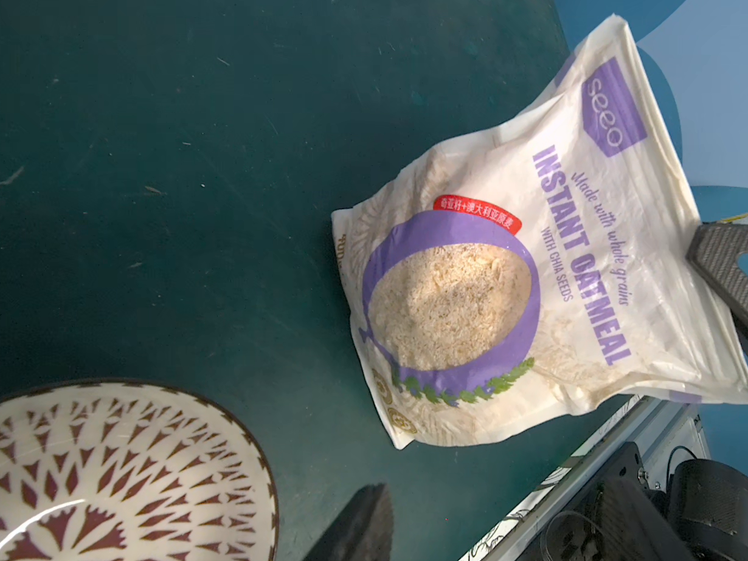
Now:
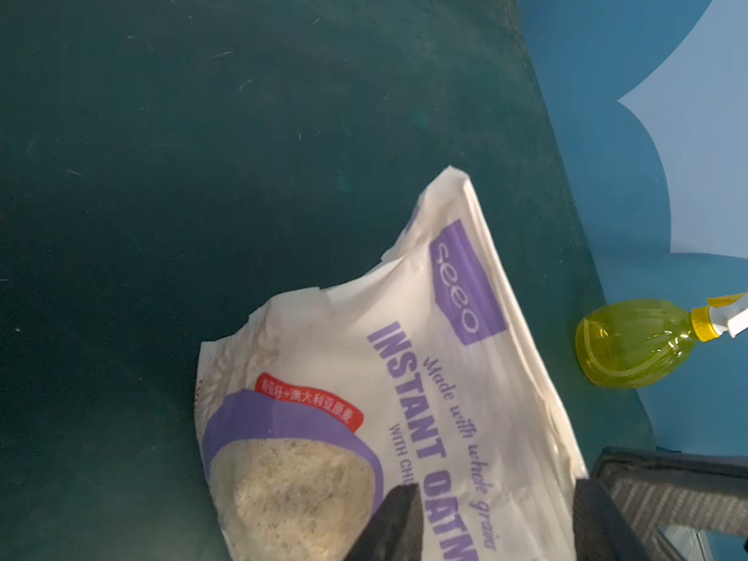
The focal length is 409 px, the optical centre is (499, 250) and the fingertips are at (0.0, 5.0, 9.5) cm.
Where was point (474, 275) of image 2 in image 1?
[623, 99]
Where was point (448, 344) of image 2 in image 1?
[593, 159]
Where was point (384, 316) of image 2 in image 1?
[544, 141]
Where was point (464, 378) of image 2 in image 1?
[606, 182]
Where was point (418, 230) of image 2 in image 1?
[575, 72]
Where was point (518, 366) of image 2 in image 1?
[656, 160]
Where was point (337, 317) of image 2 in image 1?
[507, 144]
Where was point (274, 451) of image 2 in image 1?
[448, 255]
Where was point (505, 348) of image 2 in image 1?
[643, 151]
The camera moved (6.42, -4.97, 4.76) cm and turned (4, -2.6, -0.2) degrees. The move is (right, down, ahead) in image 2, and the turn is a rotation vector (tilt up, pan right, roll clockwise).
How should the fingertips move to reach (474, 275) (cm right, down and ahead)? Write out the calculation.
In image 1: (623, 99)
Lens distortion: small
Without the rotation = (623, 99) rotated by (-4, 2.6, 0.2) degrees = (641, 129)
Shift in x = 641 - 474 = 167 px
Pixels from centre = 641 - 499 = 142 px
Depth = (focal length × move right - pixels from centre × move ahead) / shift = (409 × 6.42 - 142 × 4.76) / 167 = (2625.78 - 675.92) / 167 = 1949.86 / 167 = 11.7 cm
Right of the camera = (x - centre x) × depth / focal length = (474 - 499) × 11.7 / 409 = -0.7 cm
Down from the camera = (y - centre y) × depth / focal length = (275 - 250) × 11.7 / 409 = 0.7 cm
From the fingertips = (right, down, depth) - fingertips = (-0.7, 0.7, 11.7) - (0.0, 5.0, 9.5) = (-0.7, -4.3, 2.2) cm
Between the fingers? no
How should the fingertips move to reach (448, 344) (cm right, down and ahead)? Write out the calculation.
In image 1: (593, 159)
Lens distortion: small
Without the rotation = (593, 159) rotated by (-4, 2.6, 0.2) degrees = (612, 188)
Shift in x = 612 - 448 = 164 px
Pixels from centre = 612 - 499 = 113 px
Depth = (focal length × move right - pixels from centre × move ahead) / shift = (409 × 6.42 - 113 × 4.76) / 164 = (2625.78 - 537.88) / 164 = 2087.9 / 164 = 12.7 cm
Right of the camera ≈ -1.6 cm
Down from the camera ≈ 2.7 cm
From the fingertips = (right, down, depth) - fingertips = (-1.6, 2.7, 12.7) - (0.0, 5.0, 9.5) = (-1.6, -2.3, 3.2) cm
Between the fingers? no
